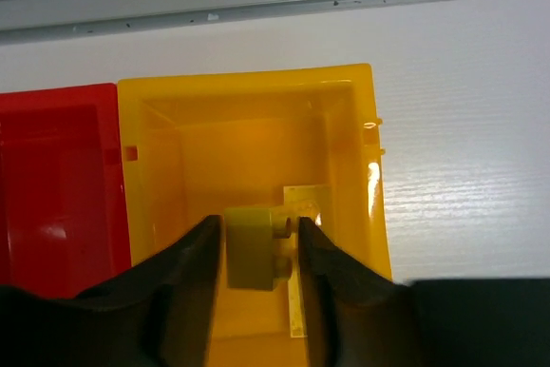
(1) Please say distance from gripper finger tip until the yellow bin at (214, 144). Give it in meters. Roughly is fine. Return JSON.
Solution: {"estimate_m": 0.10}
